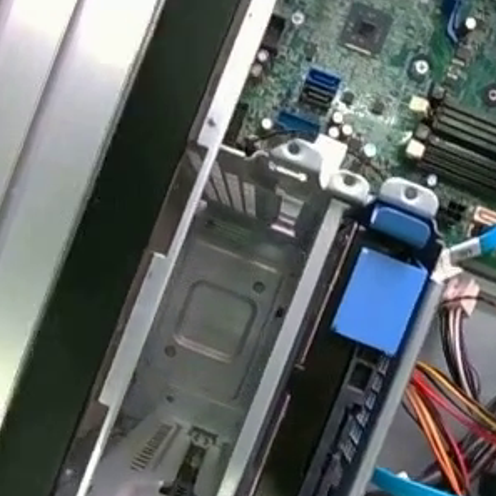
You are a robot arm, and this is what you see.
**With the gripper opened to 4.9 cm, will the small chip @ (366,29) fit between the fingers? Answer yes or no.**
Yes

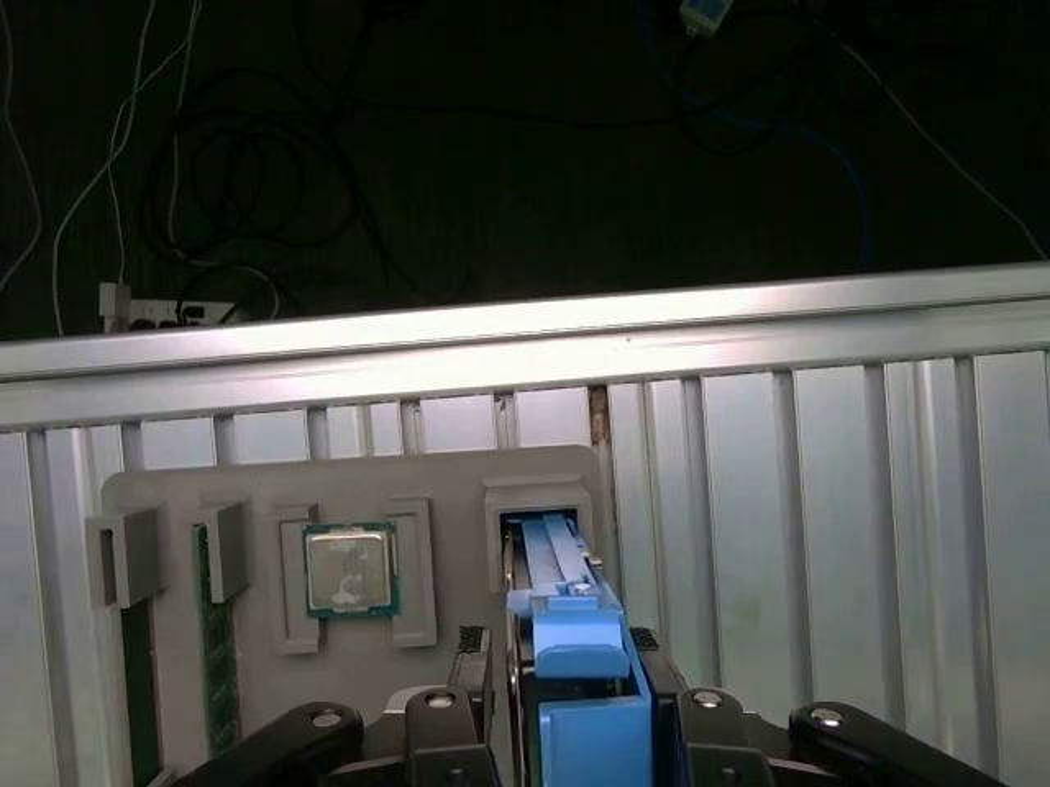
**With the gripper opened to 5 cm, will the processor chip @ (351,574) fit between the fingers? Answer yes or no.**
Yes

